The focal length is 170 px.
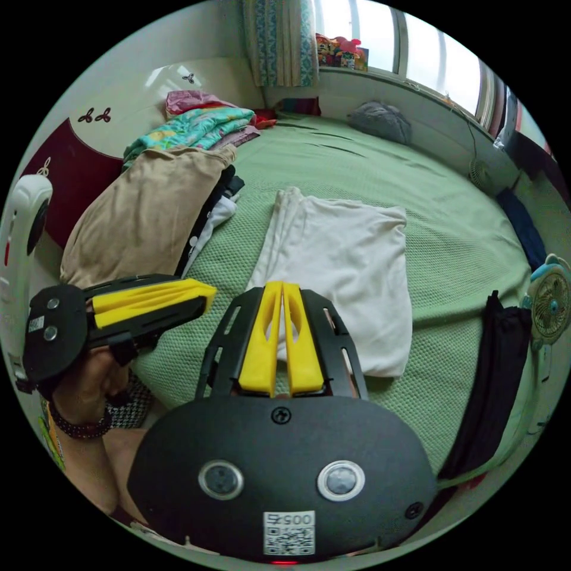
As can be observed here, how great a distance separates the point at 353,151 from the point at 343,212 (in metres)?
0.465

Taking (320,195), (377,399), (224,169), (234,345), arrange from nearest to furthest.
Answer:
(234,345) → (377,399) → (224,169) → (320,195)

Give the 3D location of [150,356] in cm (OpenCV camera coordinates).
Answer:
(-24.9, 12.2, 22.3)

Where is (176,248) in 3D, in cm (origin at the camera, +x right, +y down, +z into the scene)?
(-17.2, -6.1, 21.9)

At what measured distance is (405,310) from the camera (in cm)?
20.1

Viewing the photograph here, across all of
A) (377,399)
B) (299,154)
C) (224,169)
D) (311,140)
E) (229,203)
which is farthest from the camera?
(311,140)

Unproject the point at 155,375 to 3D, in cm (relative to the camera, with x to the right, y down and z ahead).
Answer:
(-23.5, 15.3, 21.4)

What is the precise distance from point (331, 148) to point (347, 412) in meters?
0.763

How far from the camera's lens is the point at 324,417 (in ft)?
0.144

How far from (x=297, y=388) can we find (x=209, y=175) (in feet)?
0.993

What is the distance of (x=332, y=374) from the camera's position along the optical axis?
0.202 ft

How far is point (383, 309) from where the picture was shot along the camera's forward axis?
21.4 centimetres

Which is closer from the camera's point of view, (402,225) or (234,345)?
(234,345)

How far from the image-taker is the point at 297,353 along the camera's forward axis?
0.233 ft

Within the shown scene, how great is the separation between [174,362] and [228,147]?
393 mm

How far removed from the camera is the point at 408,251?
0.272m

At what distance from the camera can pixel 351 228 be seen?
0.886ft

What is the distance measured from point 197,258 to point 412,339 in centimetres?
38.8

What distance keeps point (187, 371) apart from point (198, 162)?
35.0 cm

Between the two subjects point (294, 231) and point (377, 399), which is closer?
point (377, 399)

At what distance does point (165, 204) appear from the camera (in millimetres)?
203

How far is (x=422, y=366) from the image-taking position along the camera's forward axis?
0.612 ft

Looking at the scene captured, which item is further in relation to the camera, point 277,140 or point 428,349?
point 277,140
